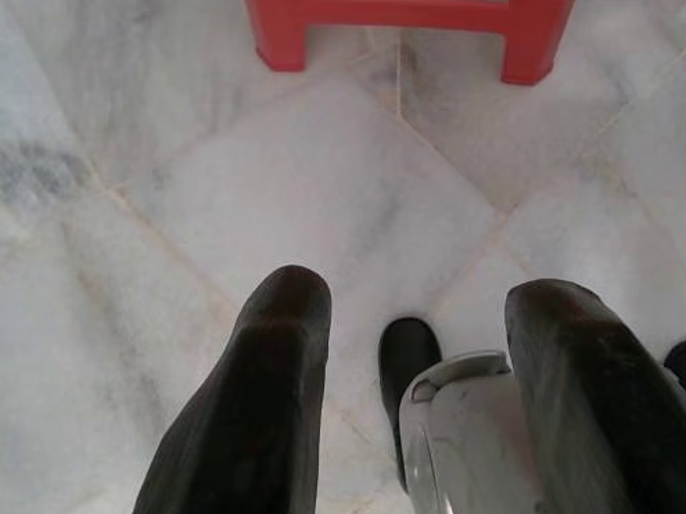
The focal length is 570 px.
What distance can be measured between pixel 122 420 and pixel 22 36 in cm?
48.2

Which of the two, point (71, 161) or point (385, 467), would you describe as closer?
point (385, 467)

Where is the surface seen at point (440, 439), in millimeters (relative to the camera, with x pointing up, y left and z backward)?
(-76, -40, -230)

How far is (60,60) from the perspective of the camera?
70.6 centimetres

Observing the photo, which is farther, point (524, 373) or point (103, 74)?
point (103, 74)

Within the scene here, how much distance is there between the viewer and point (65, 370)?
668 mm

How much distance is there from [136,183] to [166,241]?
0.080 meters

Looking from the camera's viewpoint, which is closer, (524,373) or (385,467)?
(524,373)

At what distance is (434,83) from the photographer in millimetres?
658

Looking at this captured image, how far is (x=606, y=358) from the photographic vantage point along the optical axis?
69 millimetres

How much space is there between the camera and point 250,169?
667 mm

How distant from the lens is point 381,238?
0.646m

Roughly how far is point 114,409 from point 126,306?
0.388 ft

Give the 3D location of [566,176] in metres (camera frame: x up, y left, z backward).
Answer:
(0.093, -0.257, -0.637)

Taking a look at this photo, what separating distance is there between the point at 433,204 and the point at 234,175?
23.3 cm

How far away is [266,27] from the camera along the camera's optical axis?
0.586 m

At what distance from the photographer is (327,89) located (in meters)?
0.668

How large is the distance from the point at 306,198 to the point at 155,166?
18.4 cm

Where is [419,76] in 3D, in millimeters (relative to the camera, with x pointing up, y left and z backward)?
(211, -89, -660)

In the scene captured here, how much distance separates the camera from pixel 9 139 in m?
0.702

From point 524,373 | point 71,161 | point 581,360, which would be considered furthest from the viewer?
point 71,161

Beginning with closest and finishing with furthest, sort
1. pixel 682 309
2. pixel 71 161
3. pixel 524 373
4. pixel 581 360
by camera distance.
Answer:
pixel 581 360
pixel 524 373
pixel 682 309
pixel 71 161

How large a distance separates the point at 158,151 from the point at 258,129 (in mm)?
121
